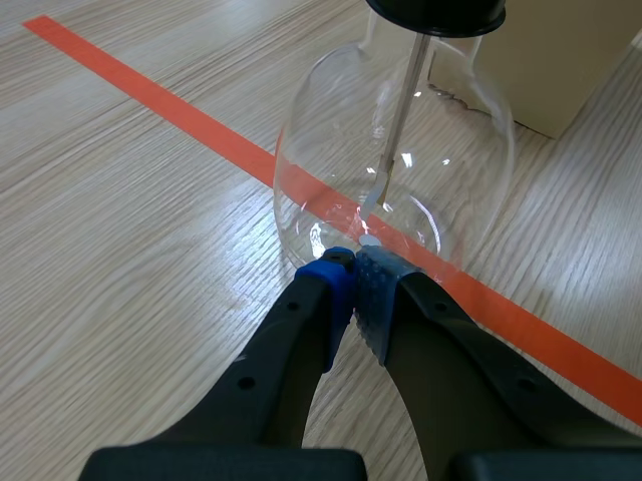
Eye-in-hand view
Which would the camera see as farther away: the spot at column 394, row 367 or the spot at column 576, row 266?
For the spot at column 394, row 367 versus the spot at column 576, row 266, the deeper object is the spot at column 576, row 266.
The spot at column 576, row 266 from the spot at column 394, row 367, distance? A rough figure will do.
The vector from the spot at column 576, row 266 to the spot at column 394, row 367 has a length of 15 centimetres.
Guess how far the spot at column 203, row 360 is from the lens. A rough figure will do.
Along the camera's viewing axis, the spot at column 203, row 360 is 17 centimetres out.
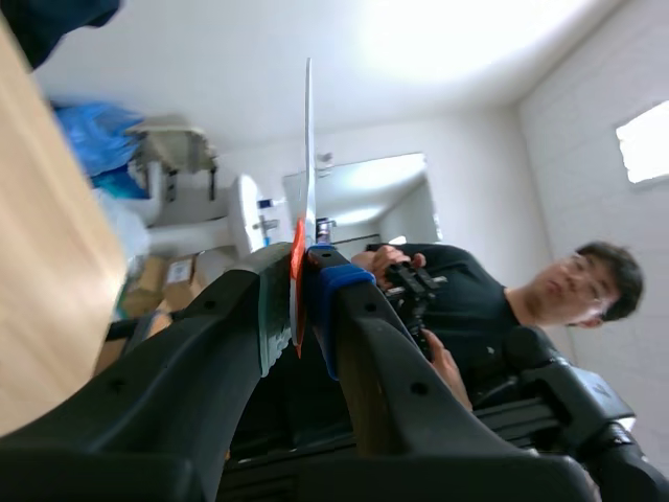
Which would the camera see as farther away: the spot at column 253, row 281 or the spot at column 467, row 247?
For the spot at column 253, row 281 versus the spot at column 467, row 247, the deeper object is the spot at column 467, row 247.
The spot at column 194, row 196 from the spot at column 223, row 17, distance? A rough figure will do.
The vector from the spot at column 194, row 196 to the spot at column 223, row 17 has a length of 119 centimetres.
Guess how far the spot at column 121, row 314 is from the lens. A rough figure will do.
Along the camera's viewing axis, the spot at column 121, row 314 is 209 centimetres out.
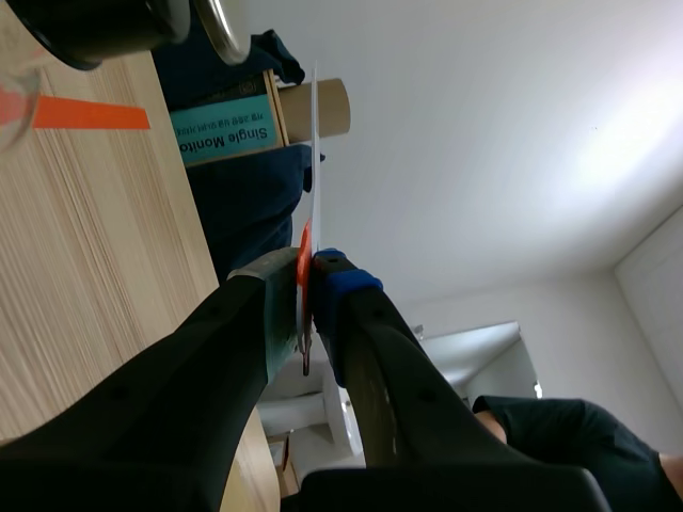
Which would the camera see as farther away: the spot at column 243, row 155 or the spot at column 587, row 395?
For the spot at column 243, row 155 versus the spot at column 587, row 395, the deeper object is the spot at column 587, row 395.
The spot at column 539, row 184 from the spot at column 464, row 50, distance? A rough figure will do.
The vector from the spot at column 539, row 184 to the spot at column 464, row 50 has a length of 70 centimetres.
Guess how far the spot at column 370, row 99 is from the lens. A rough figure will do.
Along the camera's viewing axis, the spot at column 370, row 99 is 110 centimetres out.
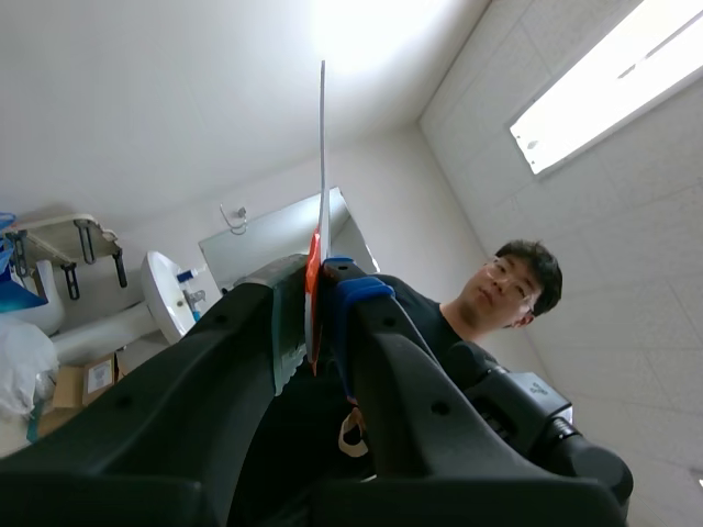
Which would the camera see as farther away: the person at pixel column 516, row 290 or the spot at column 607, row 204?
For the person at pixel column 516, row 290 versus the spot at column 607, row 204, the deeper object is the spot at column 607, row 204.
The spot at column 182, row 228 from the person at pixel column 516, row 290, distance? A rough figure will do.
The vector from the spot at column 182, row 228 to the person at pixel column 516, row 290 has a length of 183 centimetres.
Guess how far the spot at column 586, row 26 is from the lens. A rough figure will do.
Along the camera's viewing axis, the spot at column 586, row 26 is 134 centimetres out.
